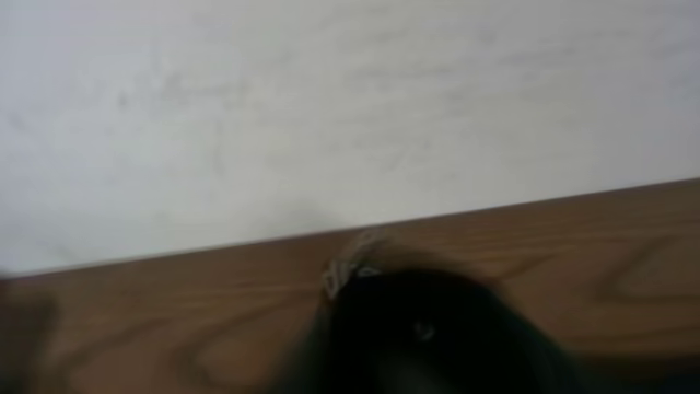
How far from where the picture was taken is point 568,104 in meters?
0.285

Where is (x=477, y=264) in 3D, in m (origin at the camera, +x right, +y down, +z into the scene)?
(0.105, 0.056, 0.299)

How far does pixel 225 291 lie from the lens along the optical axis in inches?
11.14

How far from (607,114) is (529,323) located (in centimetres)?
18.9

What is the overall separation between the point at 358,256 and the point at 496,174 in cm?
14.5

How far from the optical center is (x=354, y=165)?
11.41 inches

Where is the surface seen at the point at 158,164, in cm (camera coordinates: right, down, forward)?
(-14.3, -2.4, 25.9)

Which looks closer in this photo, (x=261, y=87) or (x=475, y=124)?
(x=261, y=87)

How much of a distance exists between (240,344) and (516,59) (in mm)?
283

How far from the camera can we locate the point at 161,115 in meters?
0.237

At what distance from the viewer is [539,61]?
258 mm

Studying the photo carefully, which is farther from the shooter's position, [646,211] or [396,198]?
[646,211]

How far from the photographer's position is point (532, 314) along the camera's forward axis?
0.857 ft

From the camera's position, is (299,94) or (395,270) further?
(395,270)

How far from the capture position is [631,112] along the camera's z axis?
30.1 cm

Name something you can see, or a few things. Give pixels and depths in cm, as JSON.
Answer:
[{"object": "white wall", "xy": [327, 109], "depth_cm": 25.5}, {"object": "black fabric", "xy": [439, 339], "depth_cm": 24.6}]

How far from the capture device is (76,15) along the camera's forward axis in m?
0.194

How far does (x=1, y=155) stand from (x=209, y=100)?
144 millimetres
